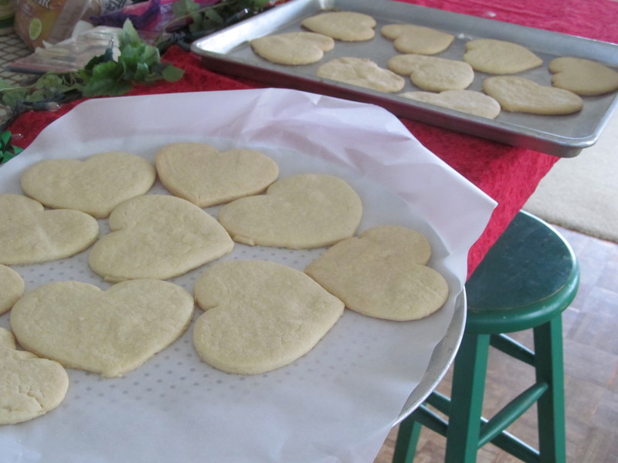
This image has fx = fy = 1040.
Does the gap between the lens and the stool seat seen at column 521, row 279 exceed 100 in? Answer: no
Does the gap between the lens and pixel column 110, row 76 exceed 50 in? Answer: yes
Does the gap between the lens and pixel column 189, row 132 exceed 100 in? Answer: no
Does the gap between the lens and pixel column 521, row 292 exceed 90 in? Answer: no
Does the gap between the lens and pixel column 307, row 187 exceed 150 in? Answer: no
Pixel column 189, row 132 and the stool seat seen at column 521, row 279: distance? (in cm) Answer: 61.3 cm
